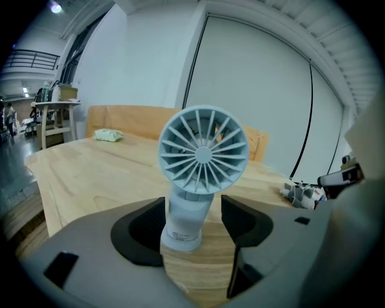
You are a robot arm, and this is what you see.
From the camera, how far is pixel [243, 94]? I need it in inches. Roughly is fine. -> 31
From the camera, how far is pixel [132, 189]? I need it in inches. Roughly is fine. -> 7
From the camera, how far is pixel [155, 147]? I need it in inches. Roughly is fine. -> 20
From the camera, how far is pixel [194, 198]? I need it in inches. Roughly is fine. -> 3
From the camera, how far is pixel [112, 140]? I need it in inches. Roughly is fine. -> 17
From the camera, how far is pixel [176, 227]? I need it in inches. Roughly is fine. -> 3
